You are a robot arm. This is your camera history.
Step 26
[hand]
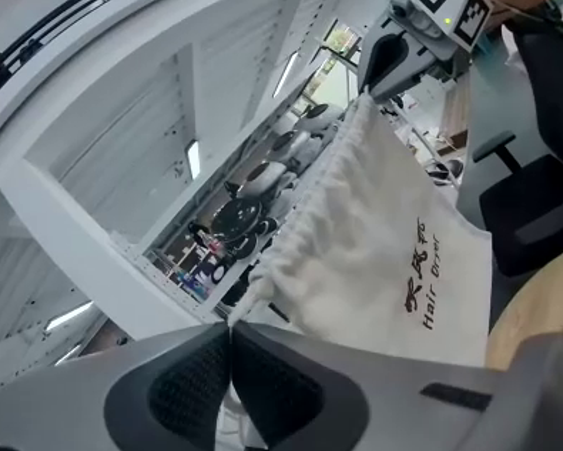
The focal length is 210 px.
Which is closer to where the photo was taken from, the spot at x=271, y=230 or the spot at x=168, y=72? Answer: the spot at x=271, y=230
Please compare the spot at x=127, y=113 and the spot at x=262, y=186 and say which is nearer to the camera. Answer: the spot at x=262, y=186
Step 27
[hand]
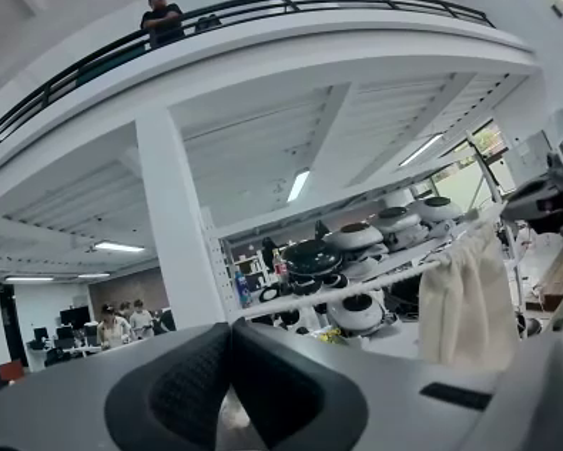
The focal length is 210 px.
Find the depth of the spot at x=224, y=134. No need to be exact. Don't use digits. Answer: one hundred ninety-three centimetres
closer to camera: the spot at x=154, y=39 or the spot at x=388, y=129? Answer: the spot at x=154, y=39
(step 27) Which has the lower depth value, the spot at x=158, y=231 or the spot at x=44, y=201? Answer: the spot at x=158, y=231
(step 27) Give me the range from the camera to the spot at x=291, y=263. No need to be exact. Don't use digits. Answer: one hundred twenty-one centimetres
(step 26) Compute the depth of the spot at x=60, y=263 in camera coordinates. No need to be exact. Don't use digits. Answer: sixty-two centimetres
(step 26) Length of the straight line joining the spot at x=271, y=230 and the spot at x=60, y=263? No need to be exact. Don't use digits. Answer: ninety-nine centimetres
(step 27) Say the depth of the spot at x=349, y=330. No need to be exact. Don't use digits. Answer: one hundred twenty-one centimetres
